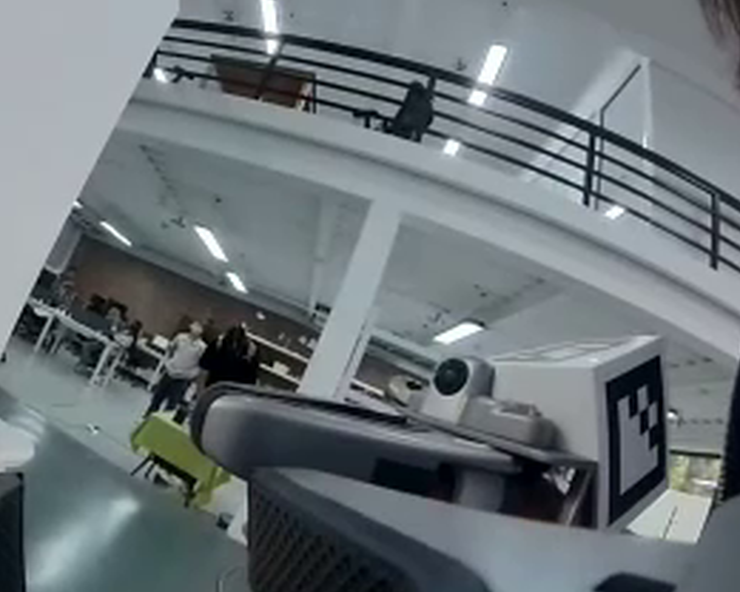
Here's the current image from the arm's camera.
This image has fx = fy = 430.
Prompt: Measure how far the spot at (237, 189) and the spot at (459, 197) are from each other. (in metres) No need to be exact. Leave out the unit.
Response: 1.9

Prompt: Estimate the camera's range to the spot at (35, 254). (in metres) No need to be exact. Leave out the unit.
Response: 0.9

Prompt: Under 3 m from the camera, the spot at (149, 337)?
Response: Nope.

Prompt: what's the real distance the spot at (516, 234) to the spot at (445, 12)
(in metres) No need to be exact. Leave out the unit.
Response: 3.1

Prompt: Please identify which of the spot at (445, 12) and the spot at (459, 197) is nearest the camera.
Response: spot at (459, 197)

Prompt: depth check: the spot at (237, 189) beyond the spot at (311, 533)?
Response: Yep.

Prompt: In this picture, how far from the camera is the spot at (516, 234) (metres)? No need to be exact. Leave out the unit.
Response: 3.1

Prompt: Length of the straight line joining the spot at (35, 254) and the spot at (311, 533) (metres)? No need to be exact. Leave out the unit.
Response: 1.2

